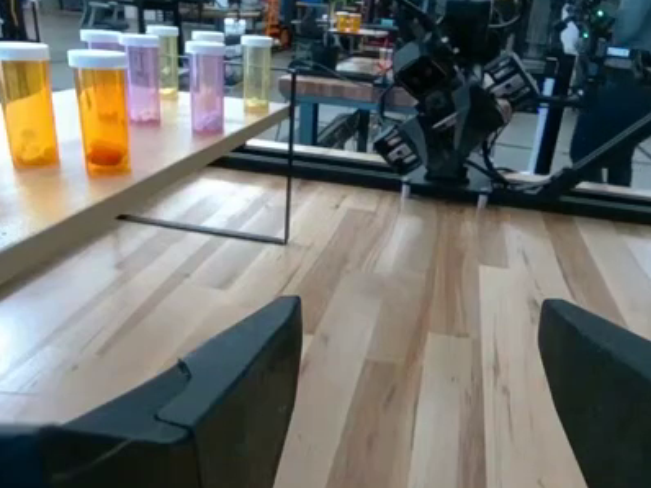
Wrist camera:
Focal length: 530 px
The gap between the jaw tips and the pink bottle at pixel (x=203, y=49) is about 31.6 centimeters.
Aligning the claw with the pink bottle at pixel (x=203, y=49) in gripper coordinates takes 13.3 centimeters to the left and 4.9 centimeters up.
